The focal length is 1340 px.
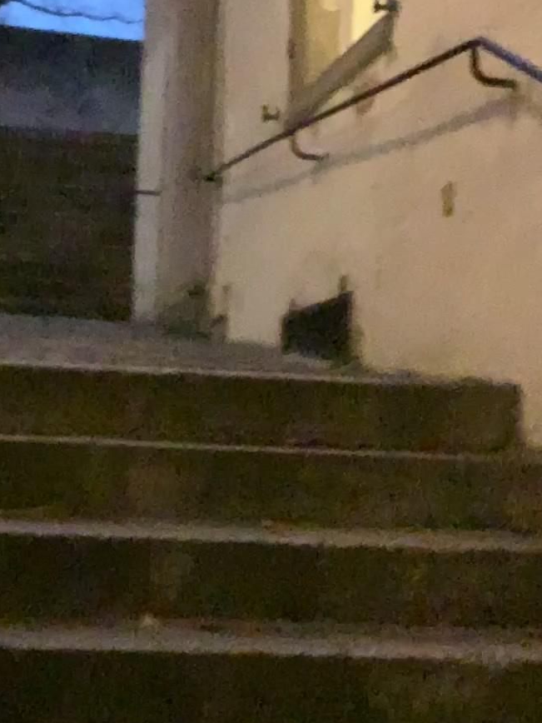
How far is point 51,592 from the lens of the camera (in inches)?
94.4

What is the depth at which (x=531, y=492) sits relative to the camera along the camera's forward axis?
2941 mm

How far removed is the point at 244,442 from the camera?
2998 mm

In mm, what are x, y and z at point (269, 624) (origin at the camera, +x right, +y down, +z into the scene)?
(-3, 470, 2387)

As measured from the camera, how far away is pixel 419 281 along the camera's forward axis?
3859mm

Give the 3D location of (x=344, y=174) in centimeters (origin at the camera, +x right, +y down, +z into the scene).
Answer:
(25, -64, 462)

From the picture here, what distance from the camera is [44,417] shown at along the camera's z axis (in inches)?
118

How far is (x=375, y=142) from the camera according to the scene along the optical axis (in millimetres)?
4319

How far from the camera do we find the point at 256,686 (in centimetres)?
226

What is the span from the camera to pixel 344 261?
4.58 m

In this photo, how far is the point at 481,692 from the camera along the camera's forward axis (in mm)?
2322

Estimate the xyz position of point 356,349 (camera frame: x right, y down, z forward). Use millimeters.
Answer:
(272, -38, 4315)
